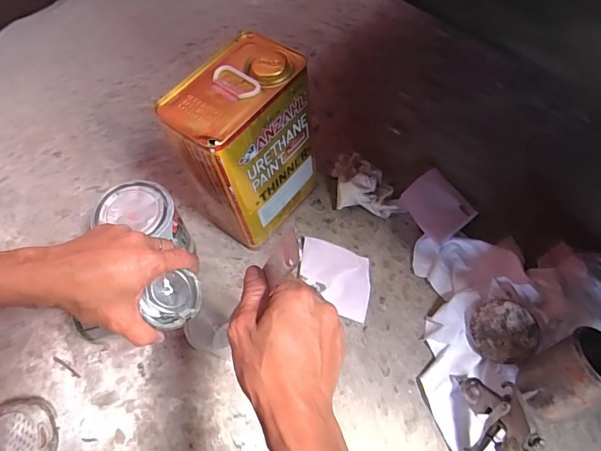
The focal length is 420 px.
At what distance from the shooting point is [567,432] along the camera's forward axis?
511mm

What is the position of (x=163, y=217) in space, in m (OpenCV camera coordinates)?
(-0.180, -0.010, 0.549)

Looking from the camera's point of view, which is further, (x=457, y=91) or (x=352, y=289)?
(x=457, y=91)

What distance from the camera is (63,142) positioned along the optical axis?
2.522 ft

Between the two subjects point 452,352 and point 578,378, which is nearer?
point 578,378

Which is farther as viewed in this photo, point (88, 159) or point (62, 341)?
point (88, 159)

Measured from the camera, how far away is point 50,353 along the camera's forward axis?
605 mm

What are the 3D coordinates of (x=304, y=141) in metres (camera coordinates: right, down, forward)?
(0.006, -0.114, 0.573)

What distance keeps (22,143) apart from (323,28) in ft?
2.059

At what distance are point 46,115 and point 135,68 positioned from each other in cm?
19.1

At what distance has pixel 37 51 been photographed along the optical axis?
89.1 cm

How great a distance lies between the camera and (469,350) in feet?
1.793

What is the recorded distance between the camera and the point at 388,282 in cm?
61.2

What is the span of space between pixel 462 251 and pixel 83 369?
566 mm

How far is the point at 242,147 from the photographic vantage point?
1.538 feet

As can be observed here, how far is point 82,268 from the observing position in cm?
36.0

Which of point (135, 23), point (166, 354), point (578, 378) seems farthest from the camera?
point (135, 23)

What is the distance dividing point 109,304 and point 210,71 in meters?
0.284

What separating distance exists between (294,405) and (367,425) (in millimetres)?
314

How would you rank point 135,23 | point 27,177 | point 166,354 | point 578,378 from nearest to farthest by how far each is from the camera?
point 578,378 < point 166,354 < point 27,177 < point 135,23

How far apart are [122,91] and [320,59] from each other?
0.397 m

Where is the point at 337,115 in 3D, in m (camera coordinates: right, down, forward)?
(0.068, -0.202, 0.773)

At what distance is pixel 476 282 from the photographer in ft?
1.931
